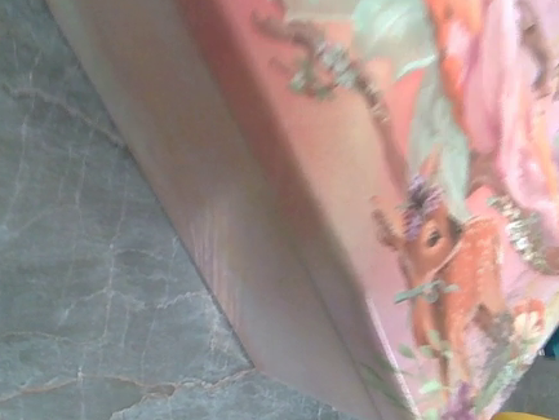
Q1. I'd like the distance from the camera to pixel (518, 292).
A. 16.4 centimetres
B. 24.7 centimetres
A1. A

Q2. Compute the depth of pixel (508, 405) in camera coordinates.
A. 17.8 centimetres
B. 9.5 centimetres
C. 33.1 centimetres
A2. C

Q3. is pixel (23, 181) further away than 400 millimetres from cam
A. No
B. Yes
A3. A

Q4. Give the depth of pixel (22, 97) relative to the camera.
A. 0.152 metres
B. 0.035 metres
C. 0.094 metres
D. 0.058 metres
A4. A

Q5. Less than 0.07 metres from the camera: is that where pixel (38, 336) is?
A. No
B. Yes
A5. A

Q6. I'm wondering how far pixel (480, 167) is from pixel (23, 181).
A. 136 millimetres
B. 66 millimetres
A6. A

